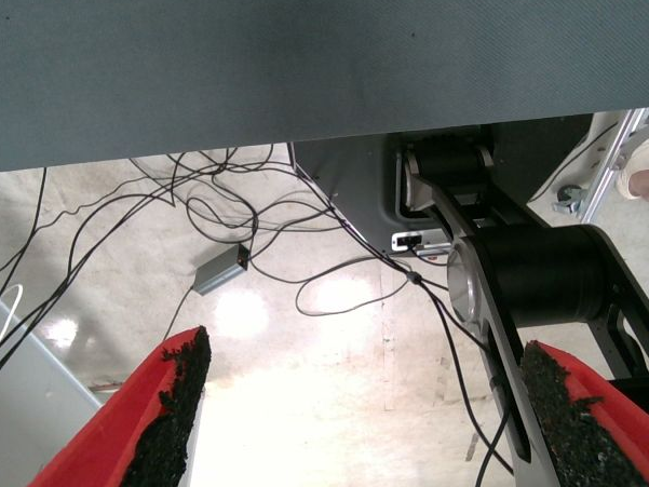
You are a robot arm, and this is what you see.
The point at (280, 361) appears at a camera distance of 73.7 in.
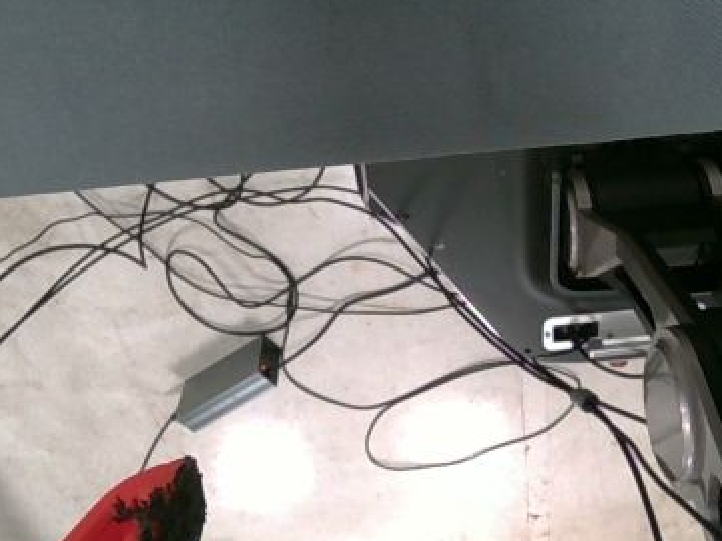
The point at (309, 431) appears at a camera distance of 62.3 in.
